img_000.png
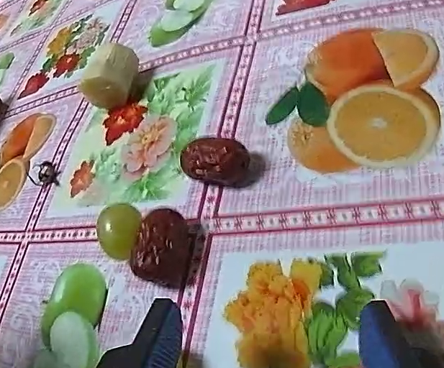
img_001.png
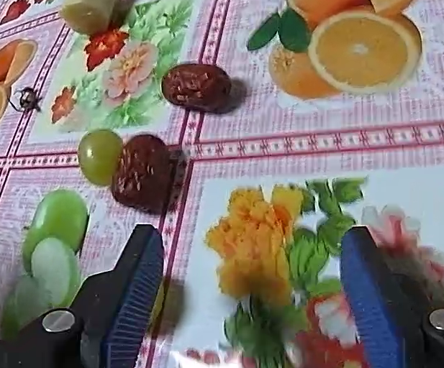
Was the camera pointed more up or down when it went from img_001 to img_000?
up
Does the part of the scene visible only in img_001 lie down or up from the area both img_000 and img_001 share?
down
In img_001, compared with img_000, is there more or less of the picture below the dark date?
more
